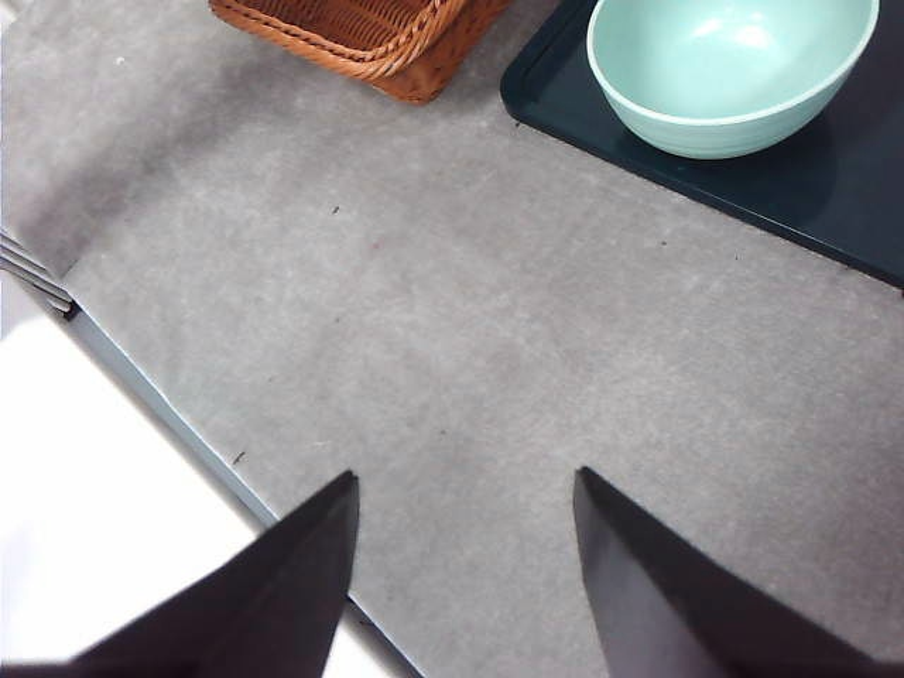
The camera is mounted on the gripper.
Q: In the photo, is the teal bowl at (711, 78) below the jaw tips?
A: no
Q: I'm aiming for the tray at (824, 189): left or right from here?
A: right
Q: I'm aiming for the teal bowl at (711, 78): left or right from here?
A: right
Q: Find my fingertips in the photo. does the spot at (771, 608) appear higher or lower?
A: lower
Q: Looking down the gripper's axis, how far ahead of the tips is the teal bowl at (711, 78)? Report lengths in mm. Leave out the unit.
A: 263
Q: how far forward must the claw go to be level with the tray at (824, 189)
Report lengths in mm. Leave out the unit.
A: 198
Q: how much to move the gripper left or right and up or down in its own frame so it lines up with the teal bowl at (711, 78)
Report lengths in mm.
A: 131 right; 77 up
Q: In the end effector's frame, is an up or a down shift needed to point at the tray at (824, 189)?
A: up
